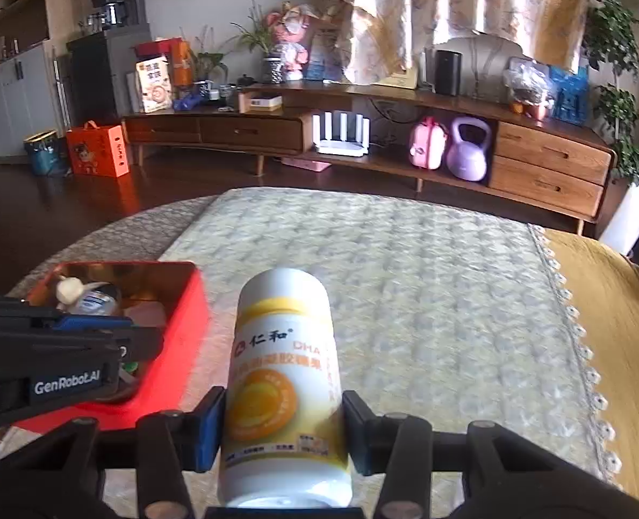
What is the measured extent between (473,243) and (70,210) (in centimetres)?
201.2

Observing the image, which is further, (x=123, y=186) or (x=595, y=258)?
(x=123, y=186)

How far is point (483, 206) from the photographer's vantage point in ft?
5.42

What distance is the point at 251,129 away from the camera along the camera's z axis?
184.0 cm

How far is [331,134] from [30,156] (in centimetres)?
212.8

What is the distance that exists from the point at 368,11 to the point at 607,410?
172.1cm

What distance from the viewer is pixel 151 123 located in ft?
6.65

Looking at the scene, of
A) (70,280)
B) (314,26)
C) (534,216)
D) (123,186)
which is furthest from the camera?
(123,186)

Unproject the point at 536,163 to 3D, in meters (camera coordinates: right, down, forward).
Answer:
(0.873, -0.403, 1.414)

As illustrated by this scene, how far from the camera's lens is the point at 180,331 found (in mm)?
315

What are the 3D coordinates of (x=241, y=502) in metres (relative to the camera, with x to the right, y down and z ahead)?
(-0.020, 0.064, 0.091)

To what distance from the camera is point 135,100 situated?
2.04 meters

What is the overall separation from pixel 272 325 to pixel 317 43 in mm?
2004

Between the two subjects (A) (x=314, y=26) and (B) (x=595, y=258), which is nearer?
(B) (x=595, y=258)

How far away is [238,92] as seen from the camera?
1.77 meters

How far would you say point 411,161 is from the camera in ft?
5.46

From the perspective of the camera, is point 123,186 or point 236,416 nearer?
point 236,416

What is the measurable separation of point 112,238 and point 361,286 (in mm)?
386

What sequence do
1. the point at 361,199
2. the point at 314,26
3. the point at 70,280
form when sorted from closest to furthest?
the point at 70,280, the point at 361,199, the point at 314,26

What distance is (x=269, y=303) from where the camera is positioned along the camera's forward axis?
15.1 centimetres

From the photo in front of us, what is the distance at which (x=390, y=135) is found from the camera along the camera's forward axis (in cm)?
190.8

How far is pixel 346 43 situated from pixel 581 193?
1.20 metres

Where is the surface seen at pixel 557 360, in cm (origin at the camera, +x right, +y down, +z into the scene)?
(24.8, 9.6, 35.3)
